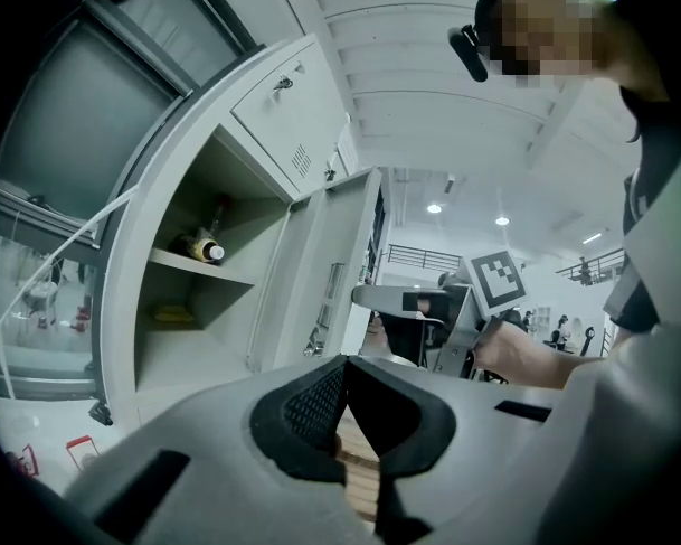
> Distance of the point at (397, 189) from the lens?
About 4742mm.
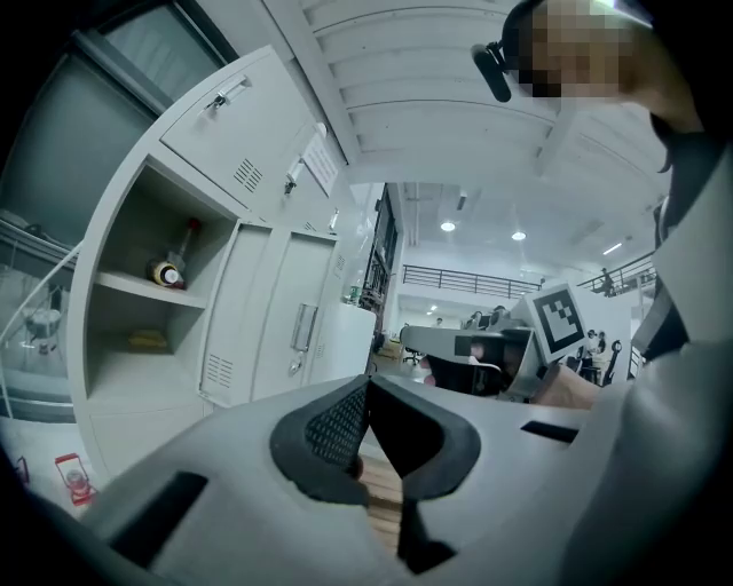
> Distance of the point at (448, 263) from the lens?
About 4916mm.
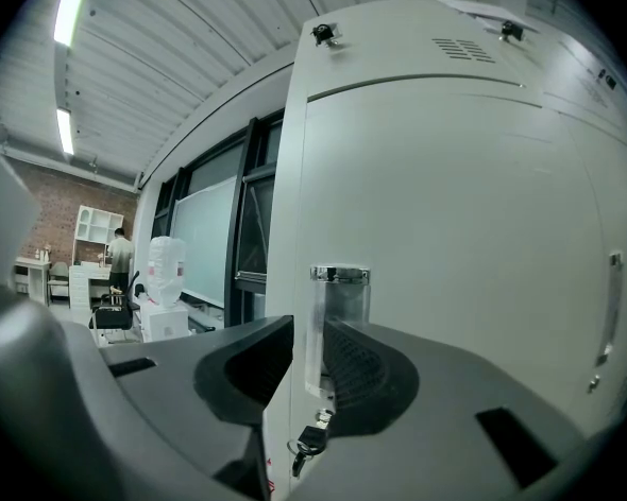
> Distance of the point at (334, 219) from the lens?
About 116mm.
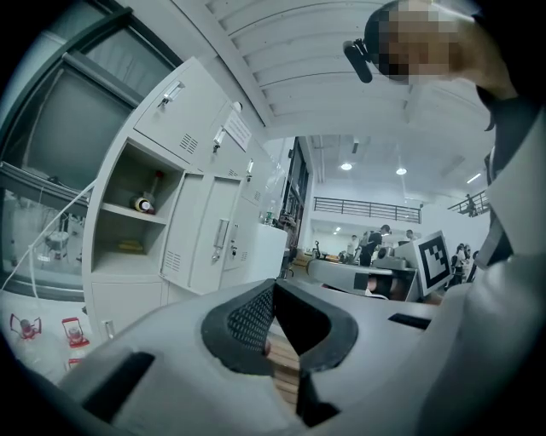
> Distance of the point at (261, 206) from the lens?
About 1006mm.
